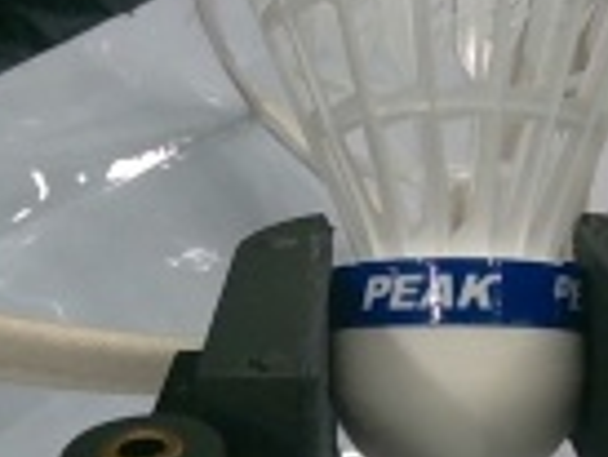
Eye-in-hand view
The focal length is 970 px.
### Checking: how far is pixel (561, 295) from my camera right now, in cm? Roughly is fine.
About 10 cm from the camera.

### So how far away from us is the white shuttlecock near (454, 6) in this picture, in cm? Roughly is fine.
9 cm or so.

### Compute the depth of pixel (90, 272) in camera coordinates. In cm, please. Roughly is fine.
Its depth is about 41 cm.

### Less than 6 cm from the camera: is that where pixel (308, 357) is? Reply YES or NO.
NO.

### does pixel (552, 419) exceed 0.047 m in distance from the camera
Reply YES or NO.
YES.

